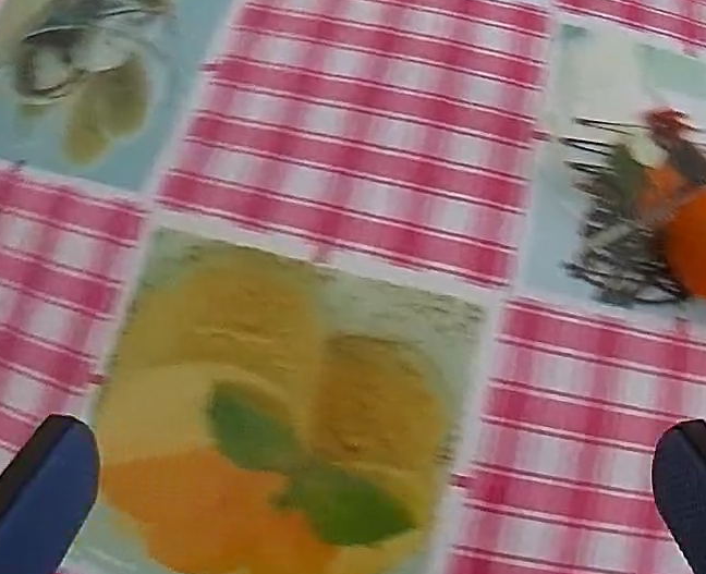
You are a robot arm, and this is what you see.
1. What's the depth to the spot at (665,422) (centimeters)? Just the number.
20.0
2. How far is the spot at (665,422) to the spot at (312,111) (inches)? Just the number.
6.5
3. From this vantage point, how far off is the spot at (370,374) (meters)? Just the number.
0.208
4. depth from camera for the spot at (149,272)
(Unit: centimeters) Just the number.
22.0
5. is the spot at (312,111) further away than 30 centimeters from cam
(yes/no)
No
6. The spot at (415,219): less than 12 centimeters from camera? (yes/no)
No
